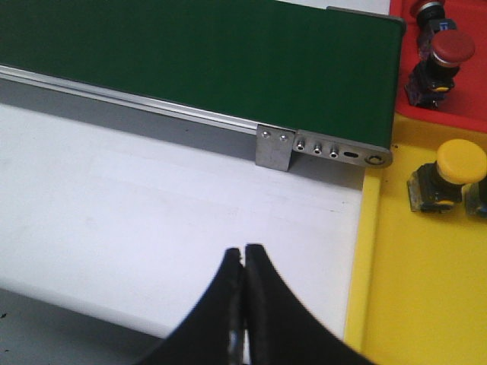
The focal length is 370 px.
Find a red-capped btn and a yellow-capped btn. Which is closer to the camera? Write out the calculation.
Red-capped btn: pixel (442, 62), depth ≈ 34.8 cm
Yellow-capped btn: pixel (446, 176), depth ≈ 29.1 cm
Depths: 29.1 < 34.8
Closer to the camera: yellow-capped btn
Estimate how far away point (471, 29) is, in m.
0.458
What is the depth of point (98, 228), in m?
0.349
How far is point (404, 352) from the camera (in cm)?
29.7
